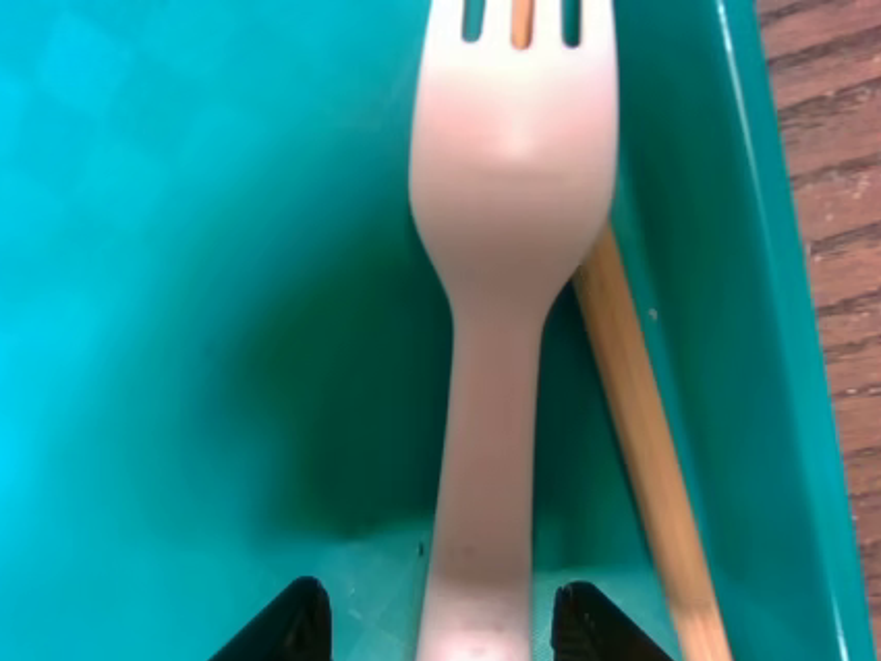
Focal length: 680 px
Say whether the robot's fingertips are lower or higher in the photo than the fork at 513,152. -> The robot's fingertips are lower in the photo.
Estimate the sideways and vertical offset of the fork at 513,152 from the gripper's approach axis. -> Right: 1 centimeter / up: 6 centimeters.
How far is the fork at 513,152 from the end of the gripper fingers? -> 6 centimeters.
